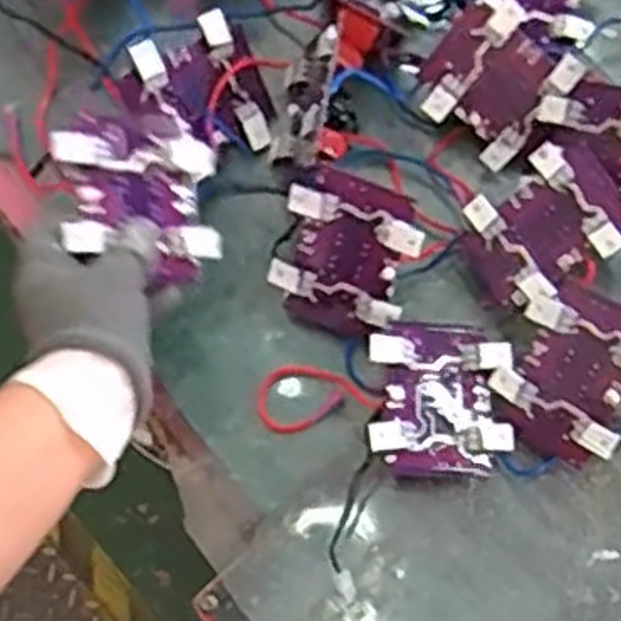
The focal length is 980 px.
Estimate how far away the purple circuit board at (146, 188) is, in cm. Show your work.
Edges: (155, 110), (156, 290)
Physical span ≈ 10.7 cm
Span in the image = sqrt((156 - 155)^2 + (290 - 110)^2) = 180 px
Distance = focal length * physical span / span in the image = 980 * 10.7 / 180 = 58.3 cm
